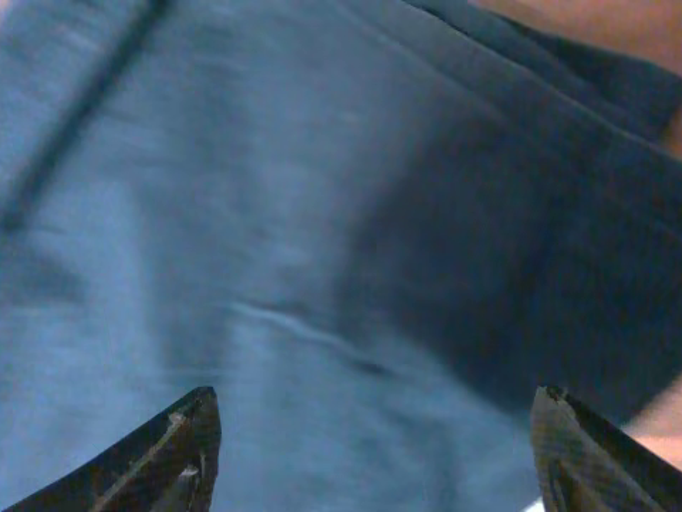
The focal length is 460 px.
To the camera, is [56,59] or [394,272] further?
[56,59]

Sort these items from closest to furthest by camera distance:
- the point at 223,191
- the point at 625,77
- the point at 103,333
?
1. the point at 625,77
2. the point at 223,191
3. the point at 103,333

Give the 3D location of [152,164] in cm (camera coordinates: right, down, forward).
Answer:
(-8.3, -4.1, 20.9)

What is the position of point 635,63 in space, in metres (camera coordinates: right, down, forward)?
(0.090, -0.059, 0.134)

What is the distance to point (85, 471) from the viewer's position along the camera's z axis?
0.208ft

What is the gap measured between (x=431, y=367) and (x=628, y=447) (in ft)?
0.317

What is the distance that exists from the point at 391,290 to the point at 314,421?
0.059m

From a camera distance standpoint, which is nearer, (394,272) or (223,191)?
(394,272)

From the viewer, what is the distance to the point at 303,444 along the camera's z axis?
0.180 m

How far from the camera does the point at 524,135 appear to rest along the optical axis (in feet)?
0.484

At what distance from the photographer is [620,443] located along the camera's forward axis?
0.065 meters

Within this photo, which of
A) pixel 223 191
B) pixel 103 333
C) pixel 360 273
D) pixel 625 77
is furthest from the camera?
pixel 103 333

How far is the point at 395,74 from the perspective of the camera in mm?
165

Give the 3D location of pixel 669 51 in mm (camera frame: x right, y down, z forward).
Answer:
(99, -61, 130)

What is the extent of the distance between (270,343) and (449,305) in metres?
0.073

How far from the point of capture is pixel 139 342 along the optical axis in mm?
212

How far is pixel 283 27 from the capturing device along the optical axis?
183 mm

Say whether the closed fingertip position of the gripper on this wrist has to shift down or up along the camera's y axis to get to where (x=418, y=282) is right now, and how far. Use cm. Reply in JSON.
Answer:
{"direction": "up", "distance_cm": 2.5}

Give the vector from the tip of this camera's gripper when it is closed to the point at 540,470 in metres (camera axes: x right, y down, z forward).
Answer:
(0.033, 0.008, -0.006)

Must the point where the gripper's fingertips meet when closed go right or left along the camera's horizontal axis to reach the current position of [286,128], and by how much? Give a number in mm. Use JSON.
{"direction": "left", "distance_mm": 27}

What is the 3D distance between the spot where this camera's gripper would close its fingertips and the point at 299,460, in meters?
0.100

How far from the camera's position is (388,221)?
166 mm

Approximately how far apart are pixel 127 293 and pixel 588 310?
190 mm

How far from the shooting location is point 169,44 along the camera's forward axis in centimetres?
20.5

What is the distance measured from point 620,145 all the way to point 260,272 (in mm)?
135

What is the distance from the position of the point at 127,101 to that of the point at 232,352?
0.123 meters

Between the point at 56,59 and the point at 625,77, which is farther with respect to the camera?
the point at 56,59
